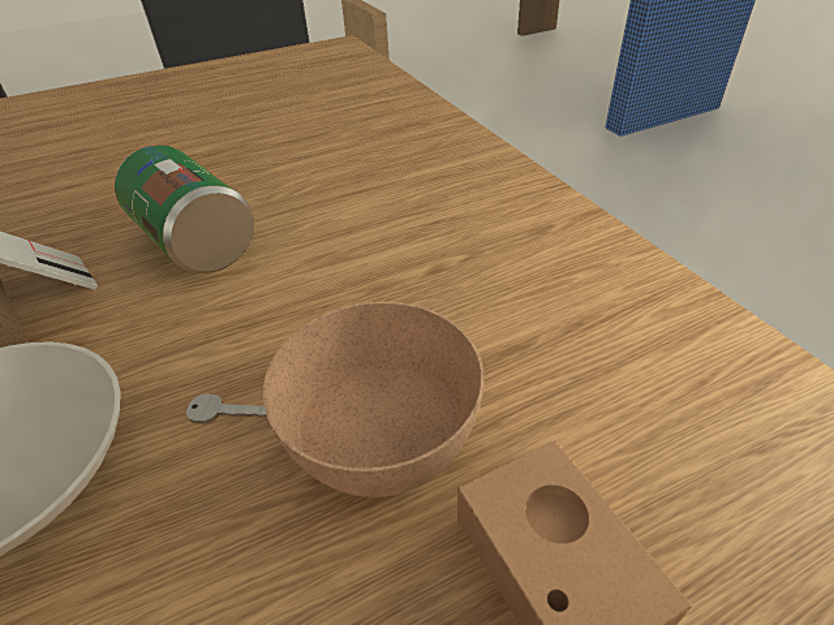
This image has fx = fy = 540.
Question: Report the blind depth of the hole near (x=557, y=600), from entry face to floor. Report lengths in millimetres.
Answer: ~15 mm

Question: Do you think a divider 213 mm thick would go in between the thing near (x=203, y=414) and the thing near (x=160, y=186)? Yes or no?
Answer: No

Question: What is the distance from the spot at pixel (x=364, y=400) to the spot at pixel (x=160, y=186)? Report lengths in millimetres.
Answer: ~235 mm

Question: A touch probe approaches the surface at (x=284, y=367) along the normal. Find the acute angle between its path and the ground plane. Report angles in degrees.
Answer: ~8°

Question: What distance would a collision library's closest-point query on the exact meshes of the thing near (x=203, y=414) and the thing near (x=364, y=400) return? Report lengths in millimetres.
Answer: ~18 mm

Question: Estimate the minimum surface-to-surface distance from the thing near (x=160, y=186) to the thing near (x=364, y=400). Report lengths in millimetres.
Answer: ~149 mm

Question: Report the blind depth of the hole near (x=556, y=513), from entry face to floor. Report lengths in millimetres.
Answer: ~9 mm

